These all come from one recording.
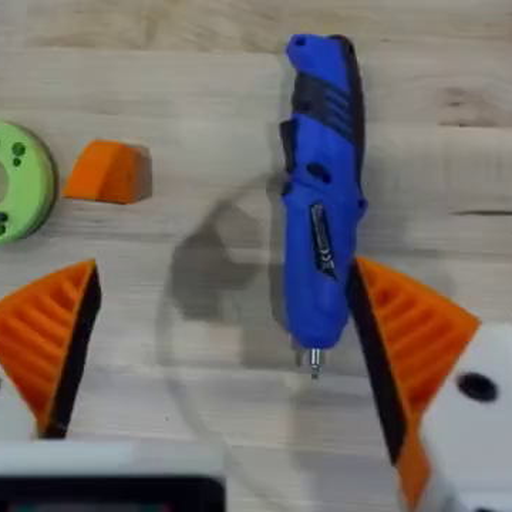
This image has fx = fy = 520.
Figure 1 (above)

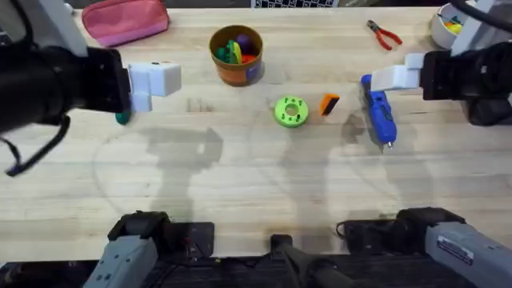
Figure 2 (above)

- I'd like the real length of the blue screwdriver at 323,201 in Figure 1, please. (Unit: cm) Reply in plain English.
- A ruler laid along the blue screwdriver at 323,201 in Figure 1 would read about 20.0 centimetres.
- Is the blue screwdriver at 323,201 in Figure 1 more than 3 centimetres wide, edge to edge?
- yes
